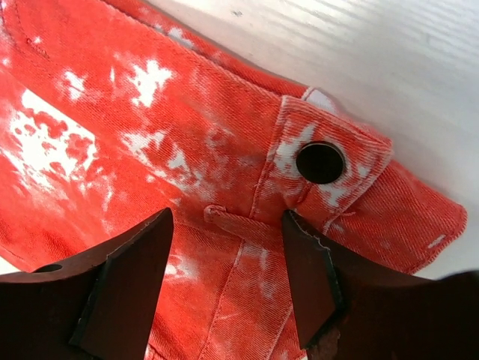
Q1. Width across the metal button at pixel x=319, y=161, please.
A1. 1.9 centimeters

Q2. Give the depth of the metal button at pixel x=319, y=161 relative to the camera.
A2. 12.1 centimeters

